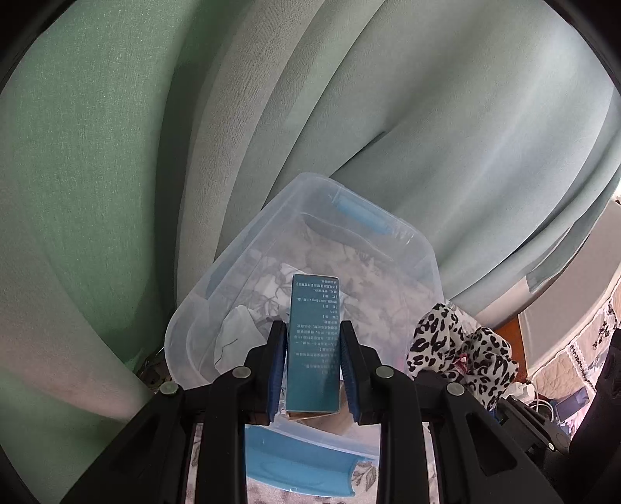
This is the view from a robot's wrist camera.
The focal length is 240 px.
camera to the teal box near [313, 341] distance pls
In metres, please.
0.104
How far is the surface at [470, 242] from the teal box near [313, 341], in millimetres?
427
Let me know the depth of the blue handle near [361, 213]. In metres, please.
0.322
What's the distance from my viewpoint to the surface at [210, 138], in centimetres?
14.0
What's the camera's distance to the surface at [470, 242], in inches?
15.0
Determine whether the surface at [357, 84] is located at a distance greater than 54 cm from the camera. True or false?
false
